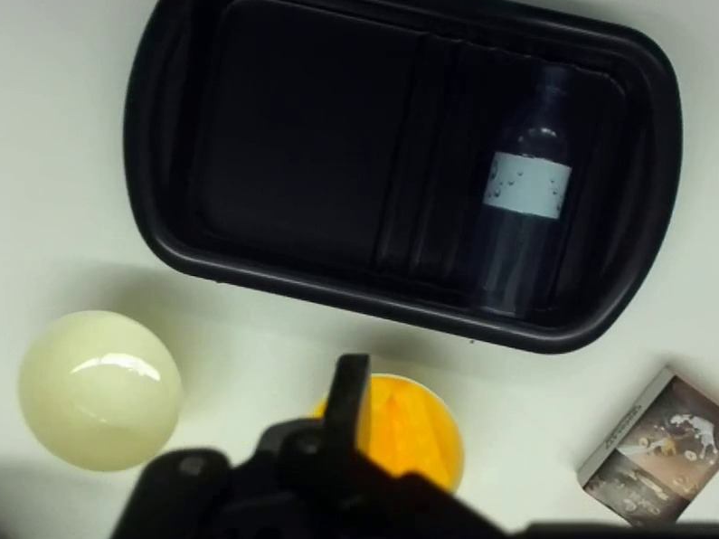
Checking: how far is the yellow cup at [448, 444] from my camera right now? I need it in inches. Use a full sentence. The yellow cup at [448, 444] has a depth from the camera of 12.3 in.
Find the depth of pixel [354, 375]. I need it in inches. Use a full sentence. The depth at pixel [354, 375] is 5.6 in.
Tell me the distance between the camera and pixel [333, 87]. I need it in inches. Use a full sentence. Pixel [333, 87] sits 13.1 in from the camera.
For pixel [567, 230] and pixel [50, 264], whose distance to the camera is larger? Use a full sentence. Between pixel [567, 230] and pixel [50, 264], the greater distance from the camera belongs to pixel [50, 264].
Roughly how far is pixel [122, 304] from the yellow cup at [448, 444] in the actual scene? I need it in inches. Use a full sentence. From pixel [122, 304] to the yellow cup at [448, 444] it is 7.4 in.
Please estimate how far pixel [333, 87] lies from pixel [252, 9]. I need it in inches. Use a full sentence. The Euclidean distance from pixel [333, 87] to pixel [252, 9] measures 2.1 in.
